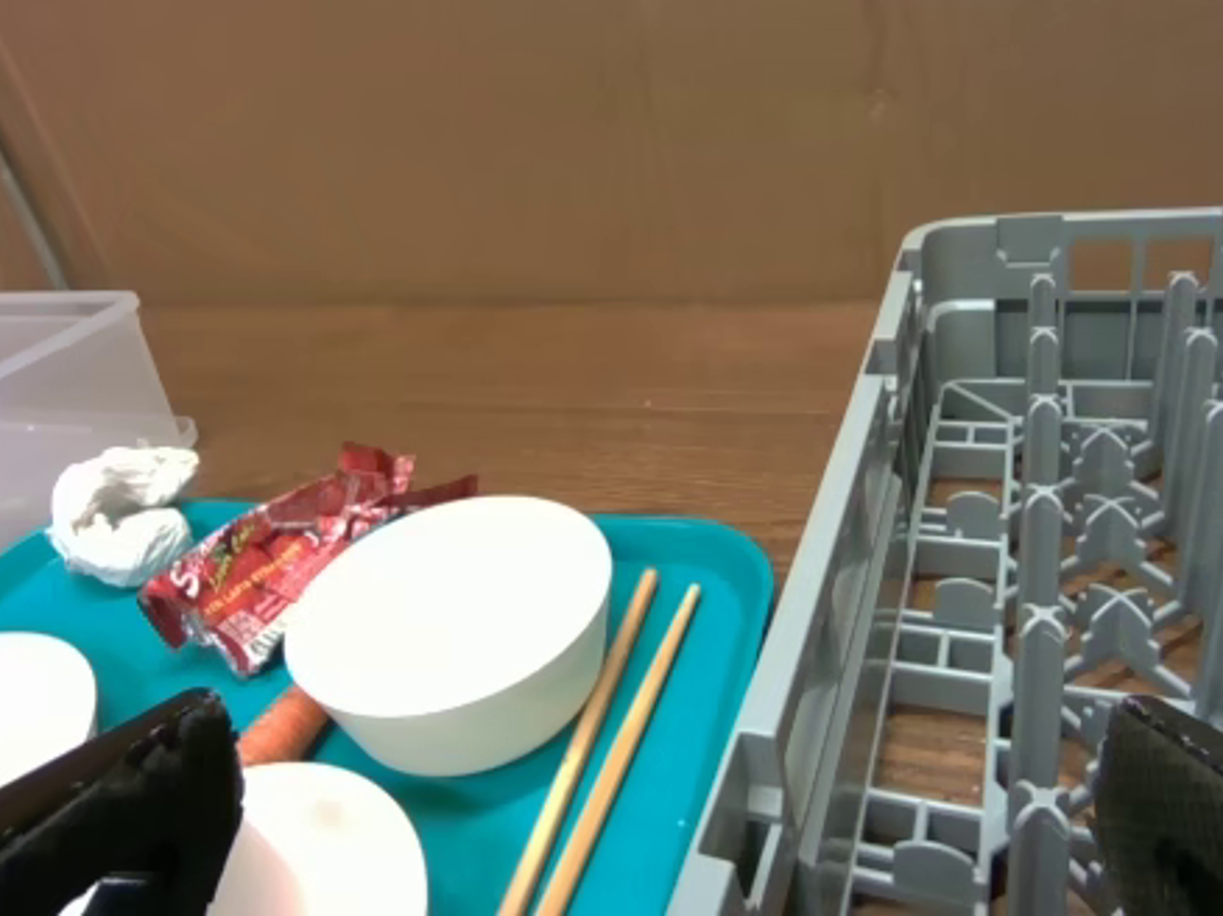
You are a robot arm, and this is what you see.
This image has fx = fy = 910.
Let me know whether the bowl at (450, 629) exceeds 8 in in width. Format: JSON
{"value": false}
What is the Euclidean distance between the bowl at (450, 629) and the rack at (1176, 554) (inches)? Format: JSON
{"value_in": 10.9}
